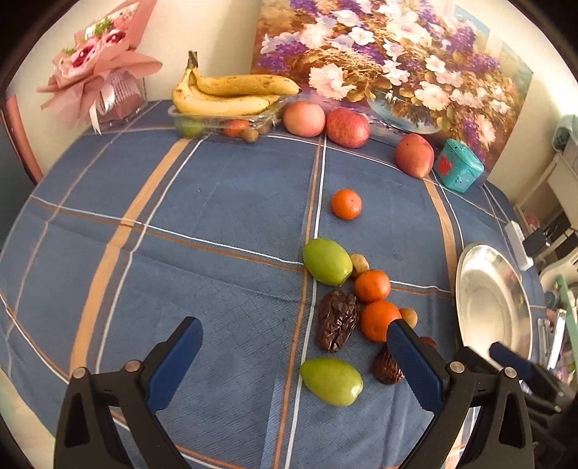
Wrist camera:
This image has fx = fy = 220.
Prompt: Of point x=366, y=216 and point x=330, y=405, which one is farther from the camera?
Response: Point x=366, y=216.

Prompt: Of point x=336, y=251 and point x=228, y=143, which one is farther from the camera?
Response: Point x=228, y=143.

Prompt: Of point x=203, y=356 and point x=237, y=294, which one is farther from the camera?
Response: Point x=237, y=294.

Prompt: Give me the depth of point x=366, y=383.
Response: ~16.7 centimeters.

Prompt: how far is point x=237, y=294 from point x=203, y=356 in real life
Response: ~6.5 centimeters.

